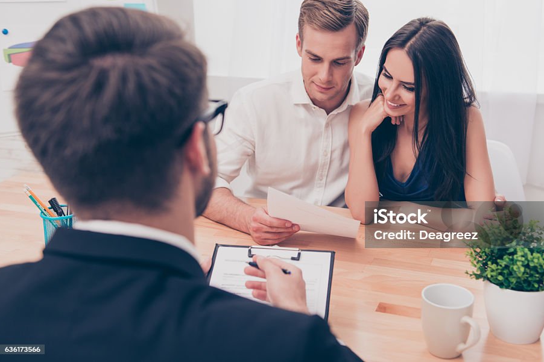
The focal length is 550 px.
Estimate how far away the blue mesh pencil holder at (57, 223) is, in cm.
126.4
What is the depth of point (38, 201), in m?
1.29
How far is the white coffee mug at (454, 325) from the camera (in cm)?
91.8
